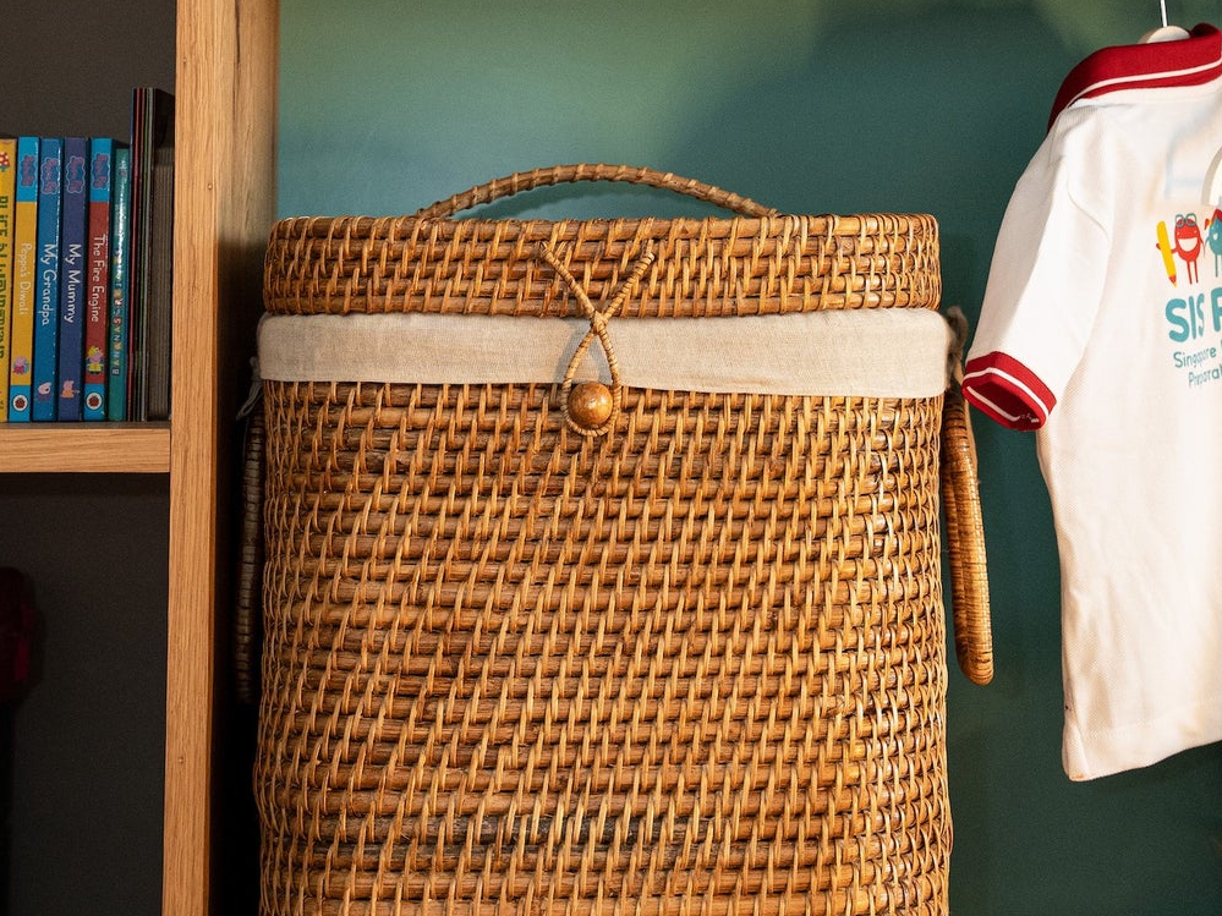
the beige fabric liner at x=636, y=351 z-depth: 1.435 metres
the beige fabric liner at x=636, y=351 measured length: 0.412 metres
